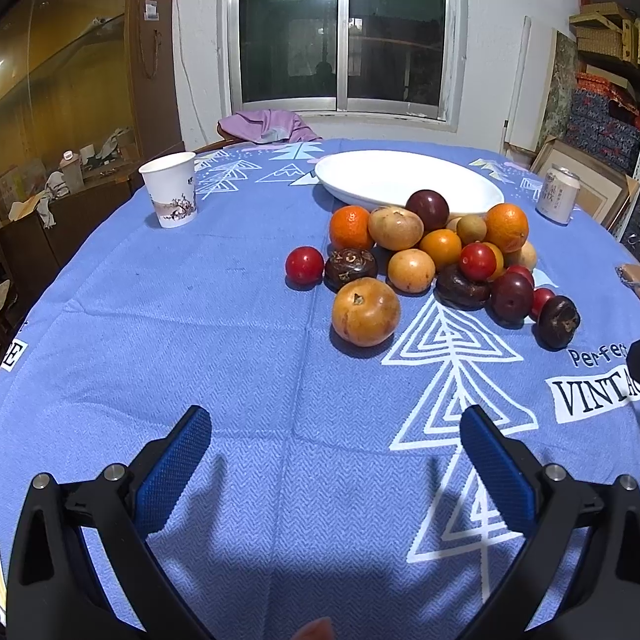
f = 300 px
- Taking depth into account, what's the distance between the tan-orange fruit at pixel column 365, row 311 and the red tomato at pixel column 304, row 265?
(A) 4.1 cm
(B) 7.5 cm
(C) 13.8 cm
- B
